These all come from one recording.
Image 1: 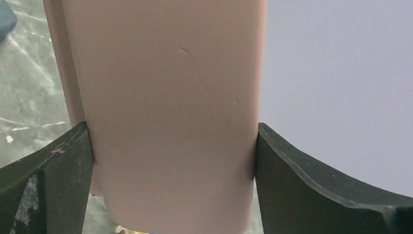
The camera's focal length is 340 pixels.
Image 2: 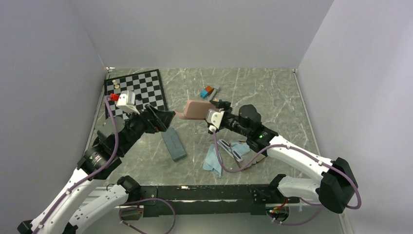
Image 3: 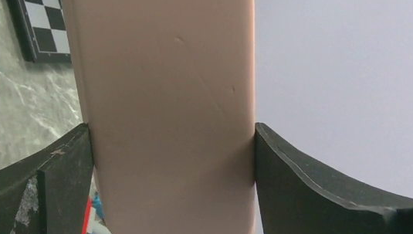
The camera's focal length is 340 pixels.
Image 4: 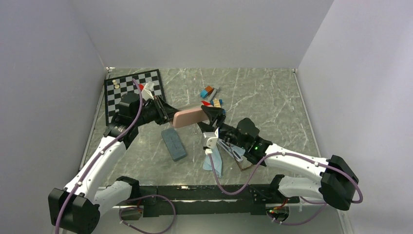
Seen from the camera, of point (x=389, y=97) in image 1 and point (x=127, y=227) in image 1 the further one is point (x=389, y=97) in image 1.
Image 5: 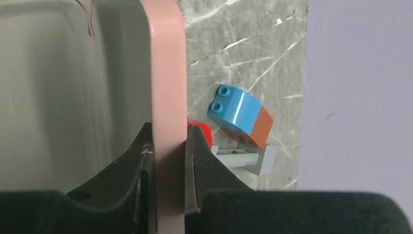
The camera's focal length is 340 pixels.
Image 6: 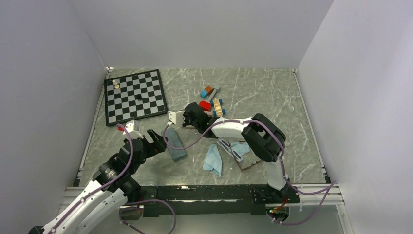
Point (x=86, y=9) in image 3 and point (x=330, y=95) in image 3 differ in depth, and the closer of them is point (x=86, y=9) in image 3.
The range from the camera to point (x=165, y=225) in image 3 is 0.150 meters.
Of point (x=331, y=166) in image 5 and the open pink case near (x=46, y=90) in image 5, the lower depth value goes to the open pink case near (x=46, y=90) in image 5.
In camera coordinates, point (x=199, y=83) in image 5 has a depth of 0.278 meters.
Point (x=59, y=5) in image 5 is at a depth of 0.158 meters.
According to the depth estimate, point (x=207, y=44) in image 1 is 0.113 meters from the camera.
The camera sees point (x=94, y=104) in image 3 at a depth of 0.130 meters.
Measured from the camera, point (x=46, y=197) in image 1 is 0.094 meters away.
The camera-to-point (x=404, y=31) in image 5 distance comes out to 0.397 meters.
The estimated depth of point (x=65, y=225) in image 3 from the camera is 0.109 meters.
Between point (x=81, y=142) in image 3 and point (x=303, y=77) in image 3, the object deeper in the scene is point (x=303, y=77) in image 3.
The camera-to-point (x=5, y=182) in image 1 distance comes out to 0.083 meters.
